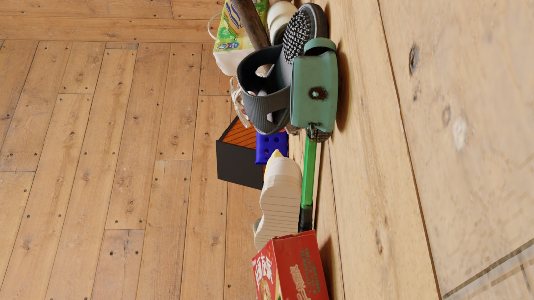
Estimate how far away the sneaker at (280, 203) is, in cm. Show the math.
Opposite edges: (272, 155), (258, 250)
Real span across the line of sight ~ 18.4 cm
Apparent span = sqrt((272 - 258)**2 + (250 - 155)**2) = 96 px
Focal length ~ 450 px
Distance = focal length * real span / apparent span = 450 * 18.4 / 96 = 86.2 cm
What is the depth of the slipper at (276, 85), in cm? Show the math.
Opposite edges: (315, 4), (256, 130)
Real span across the line of sight ~ 20.2 cm
Apparent span = sqrt((315 - 256)**2 + (130 - 4)**2) = 139 px
Distance = focal length * real span / apparent span = 450 * 20.2 / 139 = 65.4 cm
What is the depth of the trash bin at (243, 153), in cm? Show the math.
Opposite edges: (237, 116), (240, 185)
Real span across the line of sight ~ 20.3 cm
Apparent span = sqrt((240 - 237)**2 + (185 - 116)**2) = 69 px
Distance = focal length * real span / apparent span = 450 * 20.3 / 69 = 132.4 cm
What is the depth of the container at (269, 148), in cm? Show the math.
Opposite edges: (257, 132), (257, 164)
Real span across the line of sight ~ 8.5 cm
Apparent span = 164 - 132 = 32 px
Distance = focal length * real span / apparent span = 450 * 8.5 / 32 = 119.5 cm
